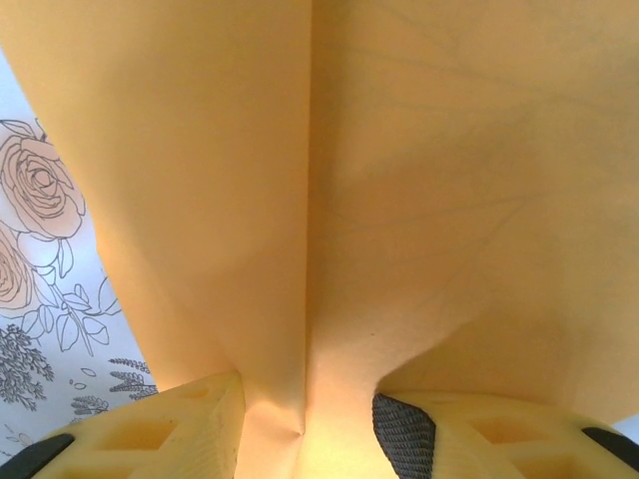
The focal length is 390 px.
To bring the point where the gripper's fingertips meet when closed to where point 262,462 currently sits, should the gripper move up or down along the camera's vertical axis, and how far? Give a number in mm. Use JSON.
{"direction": "down", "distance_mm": 22}

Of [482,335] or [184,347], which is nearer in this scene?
[482,335]

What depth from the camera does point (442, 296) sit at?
6.8cm

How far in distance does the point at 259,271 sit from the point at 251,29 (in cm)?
4.2

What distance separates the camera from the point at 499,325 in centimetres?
6.7

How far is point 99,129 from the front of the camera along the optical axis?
70mm

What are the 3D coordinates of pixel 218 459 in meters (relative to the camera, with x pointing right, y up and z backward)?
(-0.019, -0.041, -0.072)

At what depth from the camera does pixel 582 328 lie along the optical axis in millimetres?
63

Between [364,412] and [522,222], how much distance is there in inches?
1.99

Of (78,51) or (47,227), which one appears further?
(47,227)

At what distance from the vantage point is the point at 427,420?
70mm

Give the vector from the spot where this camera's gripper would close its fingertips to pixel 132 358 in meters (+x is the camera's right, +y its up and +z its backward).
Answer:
(-0.050, 0.005, -0.006)

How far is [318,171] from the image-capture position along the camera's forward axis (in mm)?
65

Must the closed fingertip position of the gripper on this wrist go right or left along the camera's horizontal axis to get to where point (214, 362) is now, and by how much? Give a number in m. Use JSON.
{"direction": "left", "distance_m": 0.026}

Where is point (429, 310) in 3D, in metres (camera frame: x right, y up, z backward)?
(0.019, -0.013, -0.069)

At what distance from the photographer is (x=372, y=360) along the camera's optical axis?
3.00 inches

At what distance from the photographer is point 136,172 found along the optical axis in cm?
7.2

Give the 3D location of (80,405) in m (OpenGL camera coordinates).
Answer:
(-0.074, -0.051, -0.118)

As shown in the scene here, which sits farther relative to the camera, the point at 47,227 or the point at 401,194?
the point at 47,227

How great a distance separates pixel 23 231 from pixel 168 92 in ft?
0.188

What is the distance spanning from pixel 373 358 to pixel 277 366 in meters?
0.022

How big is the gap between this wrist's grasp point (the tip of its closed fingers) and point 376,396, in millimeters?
18

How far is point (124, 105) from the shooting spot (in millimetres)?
67

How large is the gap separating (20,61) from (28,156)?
0.020m
